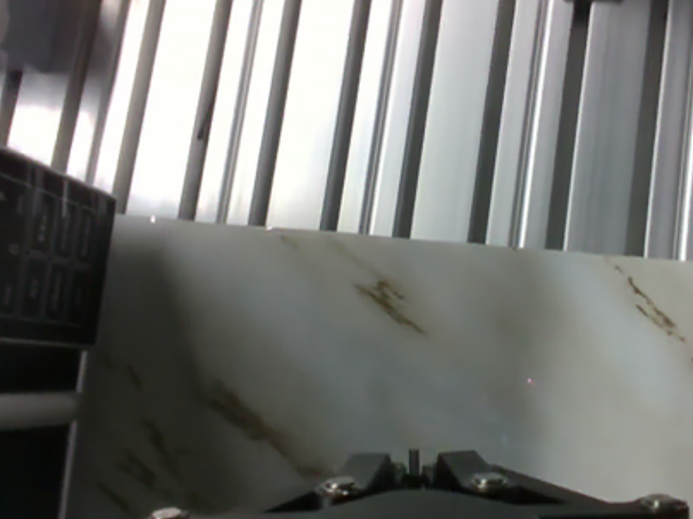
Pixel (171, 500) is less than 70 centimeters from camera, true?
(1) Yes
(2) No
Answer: (1)
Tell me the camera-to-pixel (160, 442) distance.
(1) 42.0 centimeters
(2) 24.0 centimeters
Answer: (1)
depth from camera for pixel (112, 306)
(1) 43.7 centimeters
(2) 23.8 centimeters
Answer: (1)
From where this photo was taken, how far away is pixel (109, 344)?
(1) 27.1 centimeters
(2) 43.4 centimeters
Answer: (2)
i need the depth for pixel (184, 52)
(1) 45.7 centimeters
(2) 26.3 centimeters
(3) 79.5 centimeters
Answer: (1)
